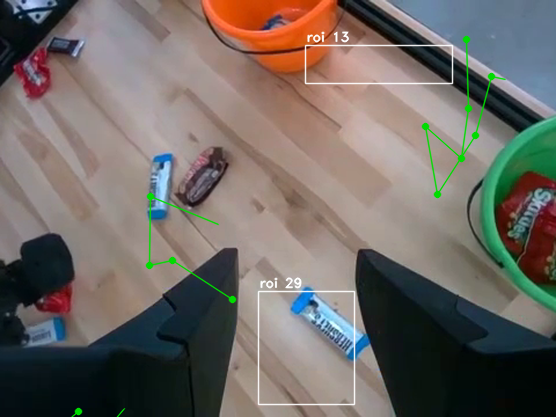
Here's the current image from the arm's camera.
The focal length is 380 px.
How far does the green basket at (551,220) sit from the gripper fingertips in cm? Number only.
36.8

